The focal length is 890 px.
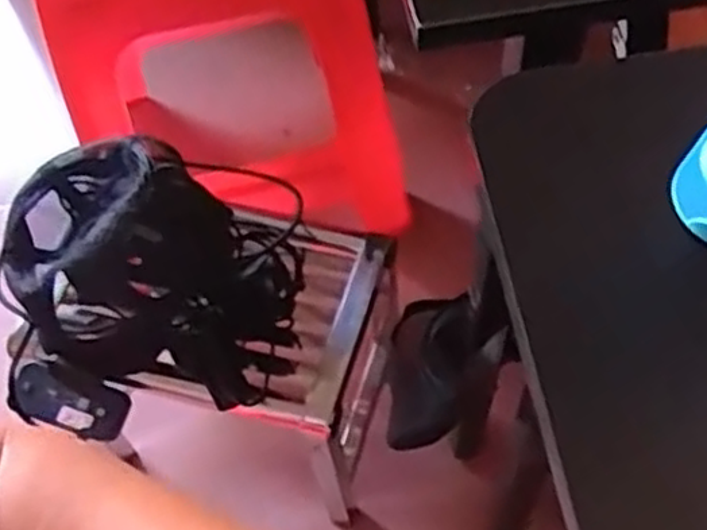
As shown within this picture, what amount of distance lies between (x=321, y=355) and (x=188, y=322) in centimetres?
12.5

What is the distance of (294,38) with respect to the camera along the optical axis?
1304 millimetres

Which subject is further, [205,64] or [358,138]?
[205,64]

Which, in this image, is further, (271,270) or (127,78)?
(127,78)

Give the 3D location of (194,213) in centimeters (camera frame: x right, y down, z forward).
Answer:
(-15.1, -4.9, 85.8)

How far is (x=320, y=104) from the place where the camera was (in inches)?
55.99

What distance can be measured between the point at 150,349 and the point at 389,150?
475 mm

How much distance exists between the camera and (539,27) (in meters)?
0.417

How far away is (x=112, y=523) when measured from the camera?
28.9 centimetres

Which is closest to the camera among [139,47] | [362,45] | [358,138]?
[362,45]

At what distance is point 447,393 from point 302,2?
0.441 metres

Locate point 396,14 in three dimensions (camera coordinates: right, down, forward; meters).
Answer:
(0.061, -0.357, 1.276)

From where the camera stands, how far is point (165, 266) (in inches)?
35.18

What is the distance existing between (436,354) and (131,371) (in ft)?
0.920

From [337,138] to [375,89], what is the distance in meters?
0.080

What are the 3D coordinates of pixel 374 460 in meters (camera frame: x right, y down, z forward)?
(0.025, 0.237, 1.066)

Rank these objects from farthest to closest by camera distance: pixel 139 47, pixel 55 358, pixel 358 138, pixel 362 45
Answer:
pixel 139 47 > pixel 358 138 > pixel 362 45 > pixel 55 358

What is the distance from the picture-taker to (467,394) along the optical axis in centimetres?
79.5

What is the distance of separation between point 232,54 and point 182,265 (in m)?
0.530

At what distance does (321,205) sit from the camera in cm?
117.8

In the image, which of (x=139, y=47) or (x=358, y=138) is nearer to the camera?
(x=358, y=138)

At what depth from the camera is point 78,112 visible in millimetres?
1036

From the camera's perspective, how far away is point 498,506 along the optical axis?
3.337 feet
